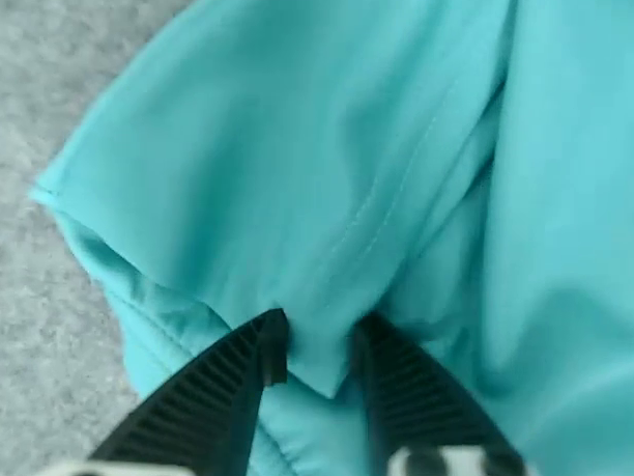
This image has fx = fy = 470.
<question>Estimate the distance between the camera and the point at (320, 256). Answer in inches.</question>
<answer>4.8</answer>
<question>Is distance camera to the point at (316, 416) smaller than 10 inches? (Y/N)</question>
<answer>Y</answer>
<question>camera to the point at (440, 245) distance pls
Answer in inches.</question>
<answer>4.7</answer>
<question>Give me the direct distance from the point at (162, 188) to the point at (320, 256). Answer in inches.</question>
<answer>1.8</answer>
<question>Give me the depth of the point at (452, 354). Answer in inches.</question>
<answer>4.9</answer>
